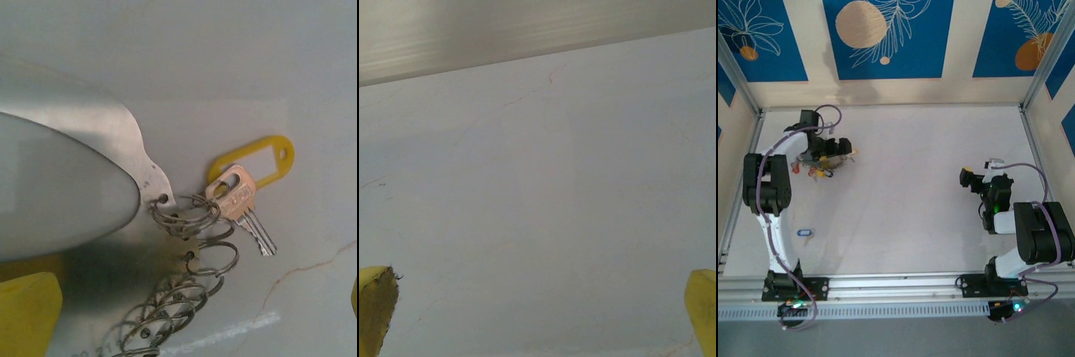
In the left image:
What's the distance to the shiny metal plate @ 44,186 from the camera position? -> 10.9 centimetres.
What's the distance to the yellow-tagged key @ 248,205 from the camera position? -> 13.6 centimetres.
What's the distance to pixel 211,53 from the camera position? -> 12.6 centimetres.
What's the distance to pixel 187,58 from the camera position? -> 12.2 centimetres.
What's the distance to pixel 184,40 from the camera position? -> 12.1 centimetres.
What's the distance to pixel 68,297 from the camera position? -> 11.4 centimetres.
